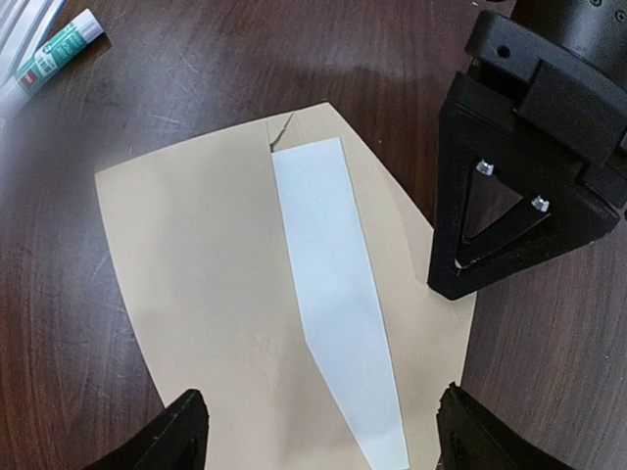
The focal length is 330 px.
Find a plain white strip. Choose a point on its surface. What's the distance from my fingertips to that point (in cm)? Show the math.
Where the fingertips would meet: pixel (323, 410), depth ≈ 9.2 cm
Plain white strip: pixel (333, 294), depth ≈ 16.0 cm
Ahead = object depth − fingertip depth = 16.0 − 9.2 = 6.8 cm
Right of the fingertips ≈ 0.6 cm
Down from the fingertips ≈ -2.5 cm
Straight-line distance = √(ahead² + right² + down²) = √(6.8² + 0.6² + (-2.5)²) = 7.3 cm
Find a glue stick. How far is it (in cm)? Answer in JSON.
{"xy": [54, 49], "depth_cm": 13.1}
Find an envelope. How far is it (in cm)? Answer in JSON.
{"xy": [196, 285], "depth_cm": 15.1}
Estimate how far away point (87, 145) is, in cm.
14.7
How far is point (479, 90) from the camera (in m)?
0.09
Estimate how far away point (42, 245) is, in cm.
14.1
